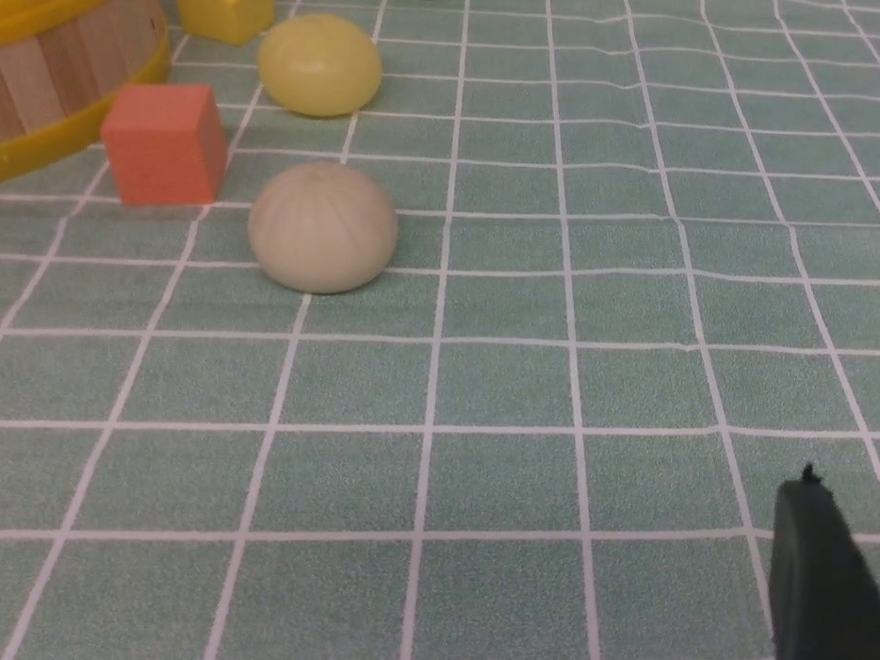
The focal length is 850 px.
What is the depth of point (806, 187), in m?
0.39
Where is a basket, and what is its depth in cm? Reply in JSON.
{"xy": [49, 42], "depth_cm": 34.4}
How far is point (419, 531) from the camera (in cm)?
24.4
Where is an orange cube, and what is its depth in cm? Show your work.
Position in the image: (162, 127)
Endpoints: (104, 144), (226, 144)
Apparent size = 226 - 104 = 122 px
True size ≈ 4.7 cm
Distance from the camera = focal length · true size / apparent size = 850 · 4.7 / 122 = 32.7 cm
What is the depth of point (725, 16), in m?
0.52
